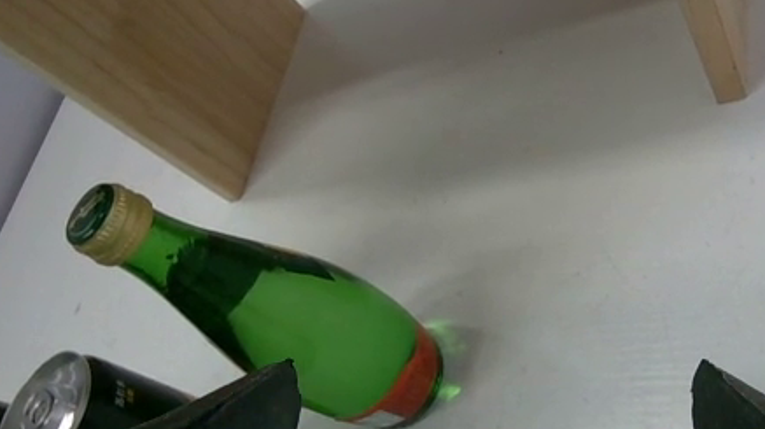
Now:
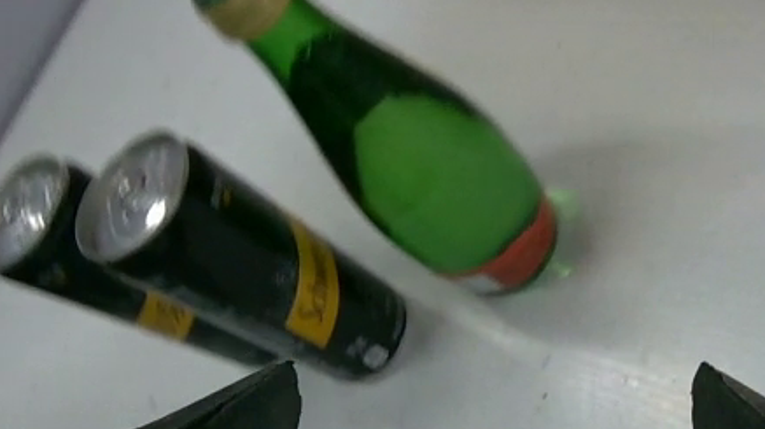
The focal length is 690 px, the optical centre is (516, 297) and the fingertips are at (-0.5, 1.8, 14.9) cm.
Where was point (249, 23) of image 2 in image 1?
[121, 247]
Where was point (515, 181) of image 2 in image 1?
[391, 322]
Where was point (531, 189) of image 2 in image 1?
[407, 326]
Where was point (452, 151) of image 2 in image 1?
[325, 310]
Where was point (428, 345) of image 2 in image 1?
out of view
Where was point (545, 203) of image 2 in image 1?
[423, 335]
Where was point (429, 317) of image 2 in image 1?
out of view
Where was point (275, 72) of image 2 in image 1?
[153, 282]
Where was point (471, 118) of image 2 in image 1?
[335, 280]
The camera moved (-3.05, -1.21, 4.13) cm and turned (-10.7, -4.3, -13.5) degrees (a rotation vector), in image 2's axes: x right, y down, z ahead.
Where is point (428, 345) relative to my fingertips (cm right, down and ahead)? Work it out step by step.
Match in image 1: out of view, so can't triangulate
Depth ≈ 34.6 cm
Right of the camera = (x − centre x) × depth ÷ focal length = (428 − 516) × 34.6 ÷ 690 = -4.4 cm
Down from the camera = (y − centre y) × depth ÷ focal length = (345 − 297) × 34.6 ÷ 690 = 2.4 cm
Offset = (right, down, depth) − fingertips = (-4.4, 2.4, 34.6) − (-0.5, 1.8, 14.9) = (-3.9, 0.6, 19.7) cm
Between the fingers? no
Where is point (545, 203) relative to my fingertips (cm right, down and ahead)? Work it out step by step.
Match in image 1: (423, 335)
Lens distortion: small
Corrected for the turn = (423, 335) rotated by (10.7, 4.3, 13.5) degrees = (483, 190)
Parallax in x = 483 − 545 = -62 px
Pixels from centre = 483 − 516 = -33 px
Depth = (focal length × move right − pixels from centre × move ahead) ÷ parallax = (690 × (-3.05) − (-33) × 4.13) ÷ (-62) = (-2104.5 − (-136.29)) ÷ (-62) = -1968.21 ÷ (-62) = 31.7 cm
Right of the camera = (x − centre x) × depth ÷ focal length = (545 − 516) × 31.7 ÷ 690 = 1.3 cm
Down from the camera = (y − centre y) × depth ÷ focal length = (203 − 297) × 31.7 ÷ 690 = -4.3 cm
Offset = (right, down, depth) − fingertips = (1.3, -4.3, 31.7) − (-0.5, 1.8, 14.9) = (1.8, -6.1, 16.8) cm
Between the fingers? no
